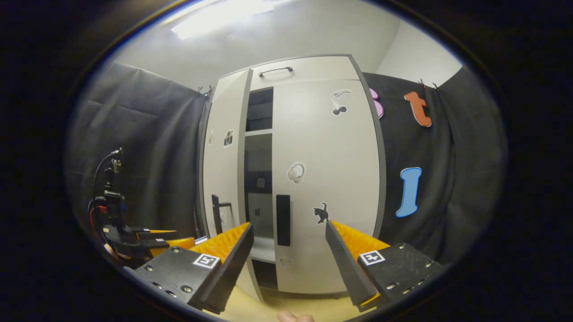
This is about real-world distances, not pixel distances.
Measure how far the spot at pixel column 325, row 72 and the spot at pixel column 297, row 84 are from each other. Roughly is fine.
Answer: About 10 centimetres
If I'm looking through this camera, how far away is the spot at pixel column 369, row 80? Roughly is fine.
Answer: About 62 centimetres
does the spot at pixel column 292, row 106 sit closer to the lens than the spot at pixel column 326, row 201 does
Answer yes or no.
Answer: No
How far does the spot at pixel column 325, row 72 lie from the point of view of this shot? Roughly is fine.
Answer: About 34 centimetres
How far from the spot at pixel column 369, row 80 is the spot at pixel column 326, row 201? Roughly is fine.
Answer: About 83 centimetres
